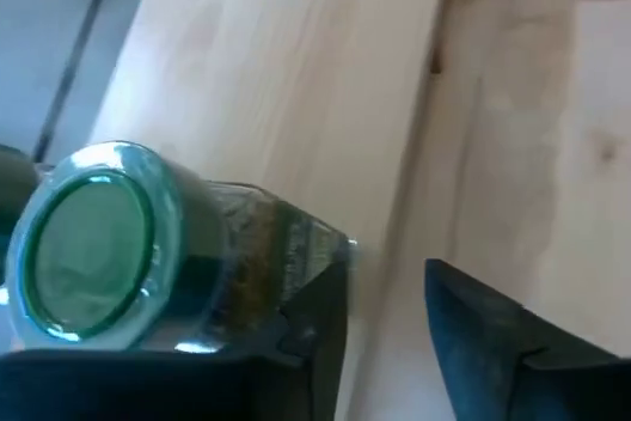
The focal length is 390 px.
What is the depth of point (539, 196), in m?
0.193
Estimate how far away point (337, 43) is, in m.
0.199
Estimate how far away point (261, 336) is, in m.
0.063
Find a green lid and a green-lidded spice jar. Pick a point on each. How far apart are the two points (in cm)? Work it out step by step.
Green lid: at (89, 243), depth ≈ 7.3 cm
Green-lidded spice jar: at (160, 258), depth ≈ 6.9 cm
Gap in the image plane ≈ 1.6 cm
Depth gap = 7.3 - 6.9 = 0.4 cm
Total distance = √(gap in the image plane² + depth gap²) = √(1.6² + 0.4²) = 1.6 cm
